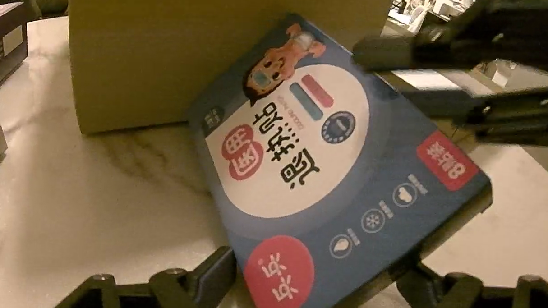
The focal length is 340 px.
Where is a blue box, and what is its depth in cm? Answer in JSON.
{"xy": [338, 170], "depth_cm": 13.8}
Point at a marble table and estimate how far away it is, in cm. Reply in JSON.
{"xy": [89, 188], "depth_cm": 18.0}
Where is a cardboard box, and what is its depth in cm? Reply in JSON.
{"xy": [207, 44], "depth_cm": 19.8}
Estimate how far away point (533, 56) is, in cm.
9.9
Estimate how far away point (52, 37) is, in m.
0.312
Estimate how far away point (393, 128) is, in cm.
13.2
